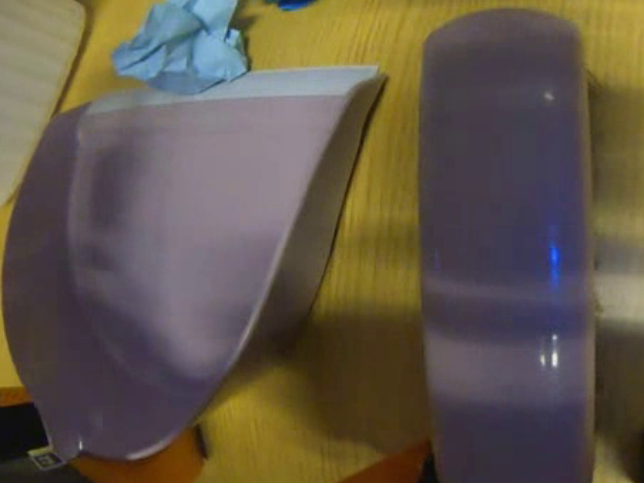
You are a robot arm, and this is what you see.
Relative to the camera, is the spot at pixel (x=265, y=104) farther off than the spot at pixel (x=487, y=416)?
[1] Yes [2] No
1
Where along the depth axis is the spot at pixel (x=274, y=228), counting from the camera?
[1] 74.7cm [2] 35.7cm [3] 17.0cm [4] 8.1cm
3
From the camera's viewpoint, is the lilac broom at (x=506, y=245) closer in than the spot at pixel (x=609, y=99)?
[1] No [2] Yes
2
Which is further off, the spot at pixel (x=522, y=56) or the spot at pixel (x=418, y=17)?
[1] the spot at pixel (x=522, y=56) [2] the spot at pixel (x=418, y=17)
2
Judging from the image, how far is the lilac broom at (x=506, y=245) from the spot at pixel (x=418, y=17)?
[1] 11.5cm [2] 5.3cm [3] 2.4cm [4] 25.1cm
1
